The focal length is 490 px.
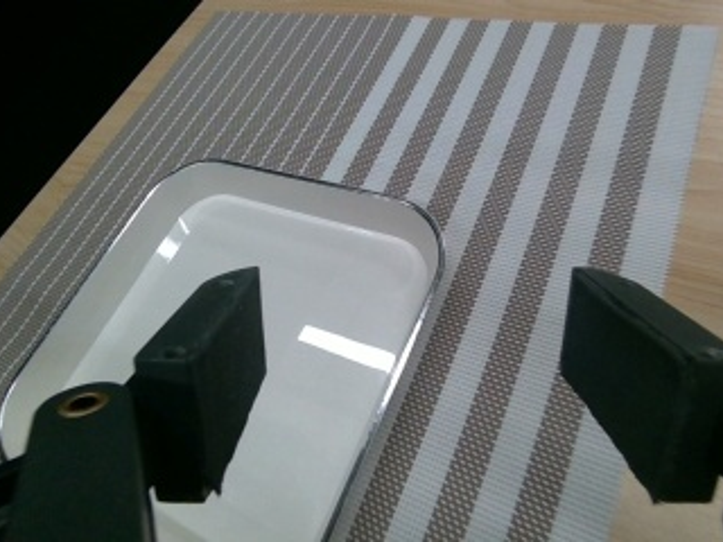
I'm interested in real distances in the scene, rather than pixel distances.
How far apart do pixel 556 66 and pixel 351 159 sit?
0.351 feet

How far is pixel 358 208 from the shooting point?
0.212m

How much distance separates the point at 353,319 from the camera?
193 mm

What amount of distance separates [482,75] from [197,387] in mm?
220

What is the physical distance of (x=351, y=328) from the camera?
7.55 inches

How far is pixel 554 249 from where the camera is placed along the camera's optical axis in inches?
7.26

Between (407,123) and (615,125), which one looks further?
(407,123)

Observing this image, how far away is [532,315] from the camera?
0.573ft

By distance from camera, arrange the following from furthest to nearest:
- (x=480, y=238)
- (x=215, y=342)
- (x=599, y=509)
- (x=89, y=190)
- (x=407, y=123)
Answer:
(x=89, y=190)
(x=407, y=123)
(x=480, y=238)
(x=599, y=509)
(x=215, y=342)

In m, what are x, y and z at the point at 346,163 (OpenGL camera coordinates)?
(-0.007, 0.051, -0.236)

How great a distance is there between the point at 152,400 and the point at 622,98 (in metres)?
0.221

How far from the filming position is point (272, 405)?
0.608 ft

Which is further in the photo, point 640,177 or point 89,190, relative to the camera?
point 89,190

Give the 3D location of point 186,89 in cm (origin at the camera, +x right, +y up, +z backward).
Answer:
(-10.8, 11.2, -30.4)

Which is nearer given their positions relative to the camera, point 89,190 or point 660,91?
point 660,91

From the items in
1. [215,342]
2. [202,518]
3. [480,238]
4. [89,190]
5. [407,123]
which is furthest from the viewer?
[89,190]

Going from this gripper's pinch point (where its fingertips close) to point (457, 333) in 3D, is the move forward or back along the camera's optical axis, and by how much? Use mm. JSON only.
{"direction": "forward", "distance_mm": 67}

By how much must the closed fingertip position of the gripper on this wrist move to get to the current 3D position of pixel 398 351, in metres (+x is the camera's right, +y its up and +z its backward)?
(0.002, -0.023, -0.069)

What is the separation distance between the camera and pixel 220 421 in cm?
7.7

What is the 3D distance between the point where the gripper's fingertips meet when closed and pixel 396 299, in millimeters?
81

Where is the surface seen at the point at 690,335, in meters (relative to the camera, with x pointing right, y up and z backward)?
(0.048, -0.009, -0.069)

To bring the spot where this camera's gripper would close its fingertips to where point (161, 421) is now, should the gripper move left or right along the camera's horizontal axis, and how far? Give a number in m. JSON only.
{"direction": "left", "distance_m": 0.040}

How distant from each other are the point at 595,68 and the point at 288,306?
17.6 cm

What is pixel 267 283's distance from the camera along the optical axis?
0.214 metres

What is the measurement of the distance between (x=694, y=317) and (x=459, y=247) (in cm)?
8.4

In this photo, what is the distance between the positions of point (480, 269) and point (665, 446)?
12.2cm

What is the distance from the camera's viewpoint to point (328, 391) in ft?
0.596
